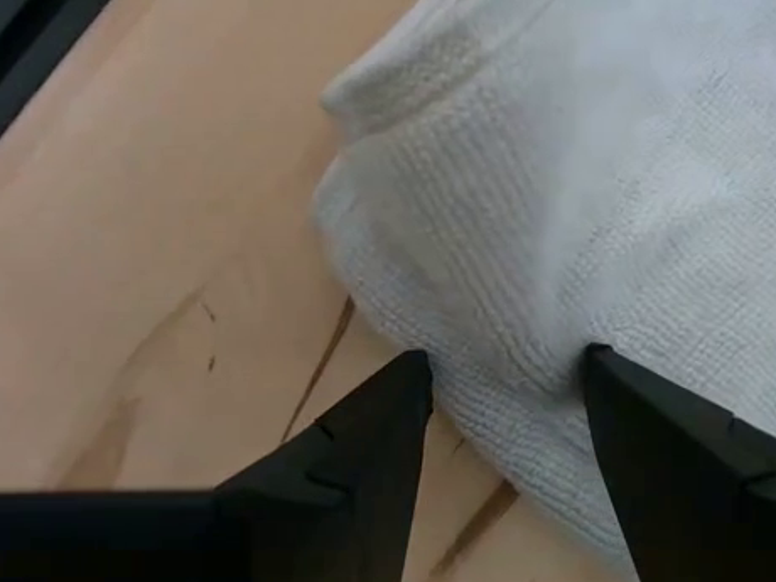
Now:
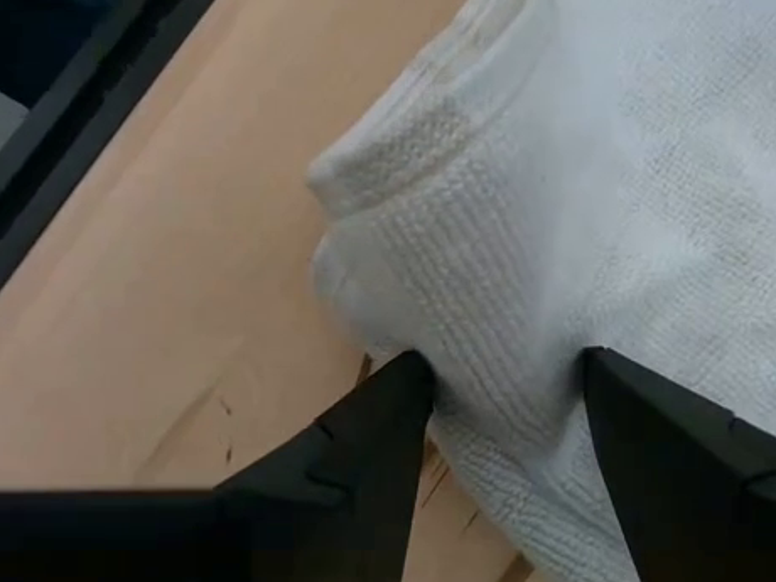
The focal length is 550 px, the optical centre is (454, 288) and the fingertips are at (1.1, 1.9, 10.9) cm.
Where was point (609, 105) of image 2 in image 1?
[649, 30]
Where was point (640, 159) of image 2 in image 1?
[681, 88]
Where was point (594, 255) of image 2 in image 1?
[613, 189]
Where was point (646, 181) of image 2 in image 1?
[686, 112]
